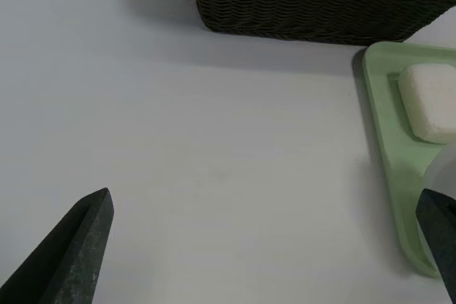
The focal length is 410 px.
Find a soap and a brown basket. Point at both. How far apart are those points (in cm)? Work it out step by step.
Soap: pixel (442, 115), depth ≈ 37.8 cm
Brown basket: pixel (335, 14), depth ≈ 39.7 cm
Offset across the image ≈ 14.0 cm
Depth offset = 39.7 - 37.8 = 1.9 cm
Straight-line distance = √(offset across the image² + depth offset²) = √(14.0² + 1.9²) = 14.1 cm
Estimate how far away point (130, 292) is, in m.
0.305
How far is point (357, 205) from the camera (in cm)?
36.0
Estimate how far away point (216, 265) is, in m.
0.322
